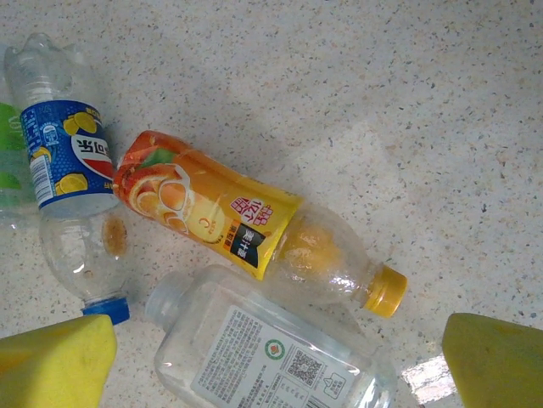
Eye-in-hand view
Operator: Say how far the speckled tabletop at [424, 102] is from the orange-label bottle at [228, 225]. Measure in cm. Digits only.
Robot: 17.3
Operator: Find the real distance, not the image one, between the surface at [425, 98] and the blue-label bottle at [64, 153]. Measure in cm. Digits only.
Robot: 27.1
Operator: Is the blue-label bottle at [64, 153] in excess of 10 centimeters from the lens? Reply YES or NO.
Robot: YES
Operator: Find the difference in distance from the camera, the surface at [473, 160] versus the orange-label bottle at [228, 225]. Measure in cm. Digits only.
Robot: 3.1
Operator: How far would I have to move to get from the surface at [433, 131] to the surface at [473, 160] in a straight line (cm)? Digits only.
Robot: 3.5
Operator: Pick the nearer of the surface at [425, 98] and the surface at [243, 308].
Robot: surface at [243, 308]
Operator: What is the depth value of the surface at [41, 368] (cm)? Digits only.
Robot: 6.5
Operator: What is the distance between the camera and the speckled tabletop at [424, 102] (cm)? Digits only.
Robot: 24.8
